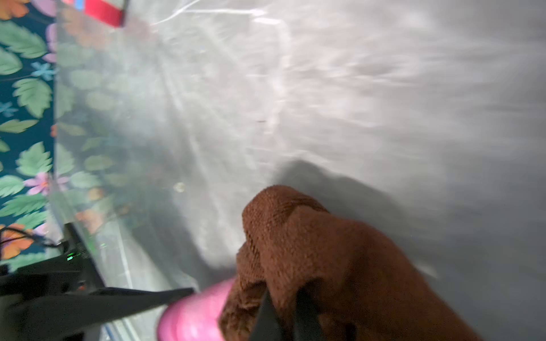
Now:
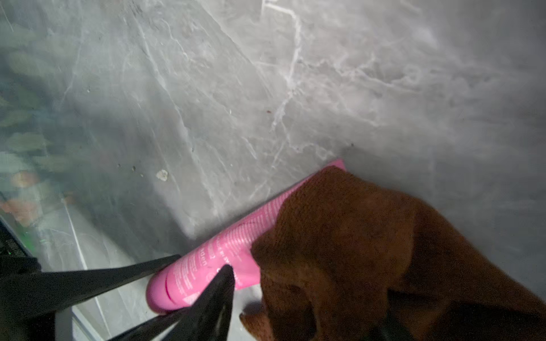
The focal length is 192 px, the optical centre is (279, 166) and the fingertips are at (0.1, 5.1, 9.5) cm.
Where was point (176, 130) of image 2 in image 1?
[189, 145]
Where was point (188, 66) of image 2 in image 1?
[197, 86]
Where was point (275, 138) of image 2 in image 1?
[269, 147]
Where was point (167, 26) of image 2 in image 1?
[180, 53]
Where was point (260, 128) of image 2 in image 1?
[255, 138]
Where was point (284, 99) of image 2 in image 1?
[274, 107]
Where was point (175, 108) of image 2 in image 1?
[187, 125]
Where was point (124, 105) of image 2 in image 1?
[152, 126]
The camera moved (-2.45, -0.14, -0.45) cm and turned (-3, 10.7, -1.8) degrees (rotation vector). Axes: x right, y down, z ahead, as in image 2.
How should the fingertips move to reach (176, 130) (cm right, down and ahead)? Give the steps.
Same point in image 1: (189, 145)
Lens distortion: small
Corrected for the turn = (189, 145) rotated by (3, -10.7, 1.8) degrees = (140, 128)
Parallax in x = 140 - 176 = -36 px
Pixels from centre = 140 - 279 = -139 px
Depth = (focal length · move right - pixels from centre · move ahead) / parallax = (192 · (-2.45) - (-139) · (-0.45)) / (-36) = (-470.4 - 62.55) / (-36) = -532.95 / (-36) = 14.8 cm
Right of the camera ≈ -8.0 cm
Down from the camera ≈ -2.6 cm
From the fingertips = (right, down, depth) - fingertips = (-8.0, -2.6, 14.8) - (0.1, 5.1, 9.5) = (-8.1, -7.7, 5.3) cm
Between the fingers? no
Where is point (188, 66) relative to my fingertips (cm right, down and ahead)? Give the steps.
Same point in image 1: (197, 86)
Lens distortion: small
Corrected for the turn = (197, 86) rotated by (3, -10.7, 1.8) degrees = (151, 61)
Parallax in x = 151 - 188 = -37 px
Pixels from centre = 151 - 279 = -128 px
Depth = (focal length · move right - pixels from centre · move ahead) / parallax = (192 · (-2.45) - (-128) · (-0.45)) / (-37) = (-470.4 - 57.6) / (-37) = -528 / (-37) = 14.3 cm
Right of the camera ≈ -6.8 cm
Down from the camera ≈ -7.0 cm
From the fingertips = (right, down, depth) - fingertips = (-6.8, -7.0, 14.3) - (0.1, 5.1, 9.5) = (-6.9, -12.1, 4.8) cm
Between the fingers? no
